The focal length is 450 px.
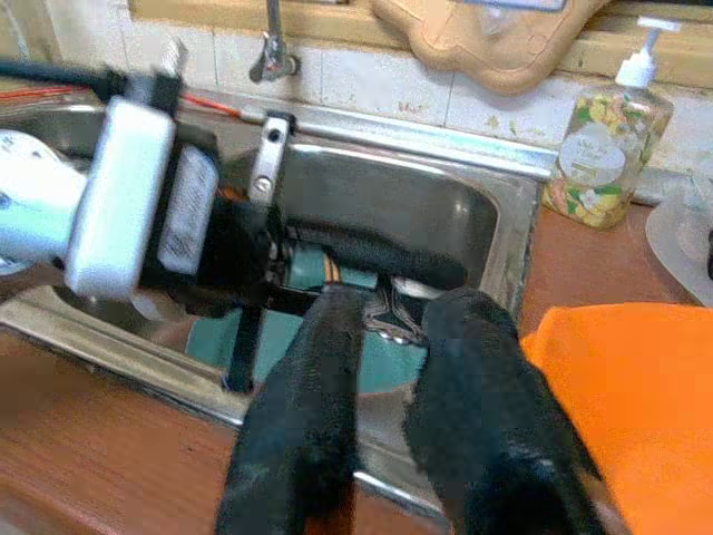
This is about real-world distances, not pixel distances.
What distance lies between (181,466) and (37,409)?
9.0 centimetres

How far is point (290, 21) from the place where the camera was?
0.639 m

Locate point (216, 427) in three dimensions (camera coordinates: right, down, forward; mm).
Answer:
(-73, 86, 234)

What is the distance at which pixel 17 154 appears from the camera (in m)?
0.177

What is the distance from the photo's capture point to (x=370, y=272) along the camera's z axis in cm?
18.6

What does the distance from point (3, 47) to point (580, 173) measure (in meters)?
0.914

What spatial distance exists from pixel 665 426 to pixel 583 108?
311 millimetres

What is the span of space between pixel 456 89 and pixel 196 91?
0.425 meters

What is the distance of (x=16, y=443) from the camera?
22.0 cm

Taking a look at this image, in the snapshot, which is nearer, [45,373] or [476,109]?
[45,373]

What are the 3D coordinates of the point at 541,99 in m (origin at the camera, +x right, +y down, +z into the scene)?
(0.227, -0.199, 0.540)

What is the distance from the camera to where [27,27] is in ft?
2.547

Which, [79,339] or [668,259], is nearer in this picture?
[79,339]

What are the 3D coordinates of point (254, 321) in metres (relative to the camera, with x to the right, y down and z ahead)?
(-0.045, 0.026, 0.201)

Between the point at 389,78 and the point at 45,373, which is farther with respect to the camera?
the point at 389,78

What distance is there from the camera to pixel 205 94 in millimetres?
727

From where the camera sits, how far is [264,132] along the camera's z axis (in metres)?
0.192

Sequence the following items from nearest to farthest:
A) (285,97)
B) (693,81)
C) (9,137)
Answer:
(9,137) → (693,81) → (285,97)

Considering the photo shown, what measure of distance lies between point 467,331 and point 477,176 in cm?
48.2

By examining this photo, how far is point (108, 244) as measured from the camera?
0.351ft

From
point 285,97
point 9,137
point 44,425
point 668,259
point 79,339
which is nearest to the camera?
point 9,137

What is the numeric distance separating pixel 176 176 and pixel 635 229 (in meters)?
0.478

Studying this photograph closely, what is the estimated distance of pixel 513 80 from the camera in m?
0.528
